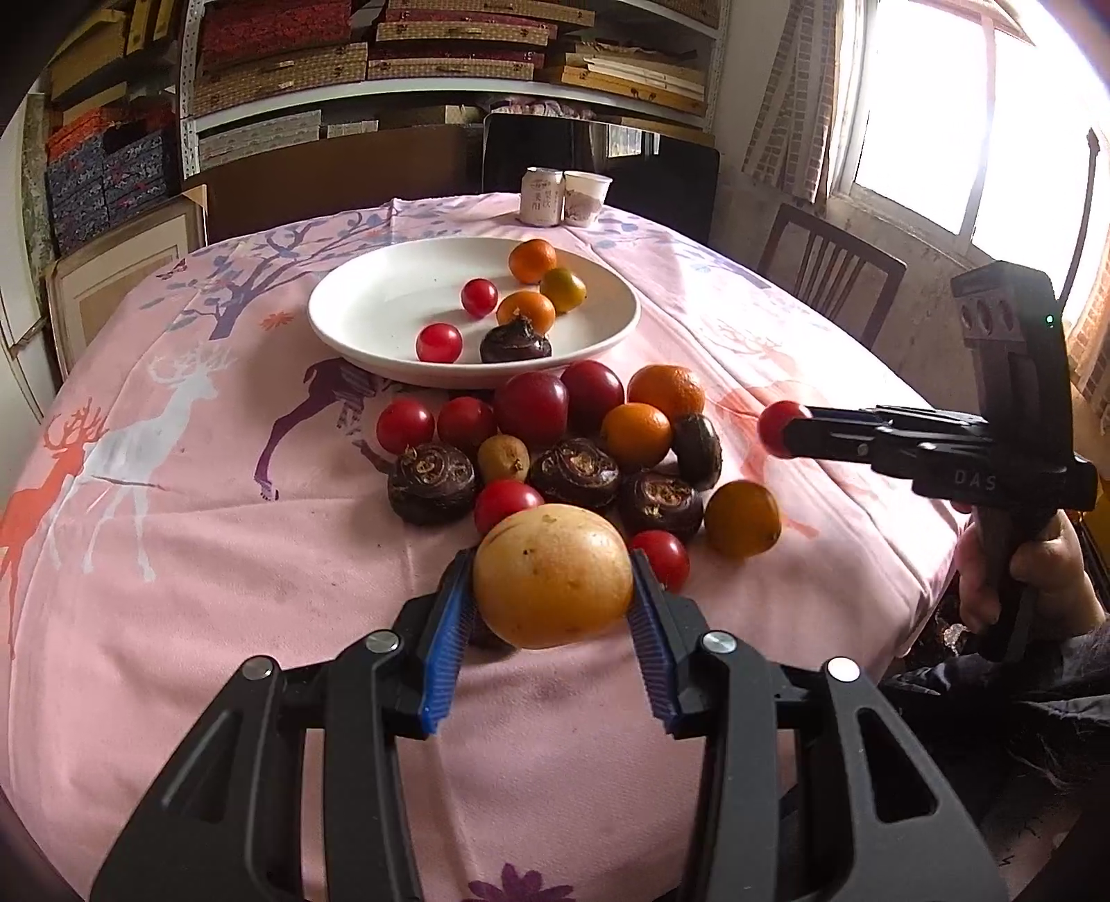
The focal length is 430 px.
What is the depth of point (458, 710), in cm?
12.4
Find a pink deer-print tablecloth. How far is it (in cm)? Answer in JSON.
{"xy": [209, 556], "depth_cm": 15.2}
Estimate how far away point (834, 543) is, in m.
0.19
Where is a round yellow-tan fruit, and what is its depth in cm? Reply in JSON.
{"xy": [553, 574], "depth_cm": 9.7}
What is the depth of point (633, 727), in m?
0.12
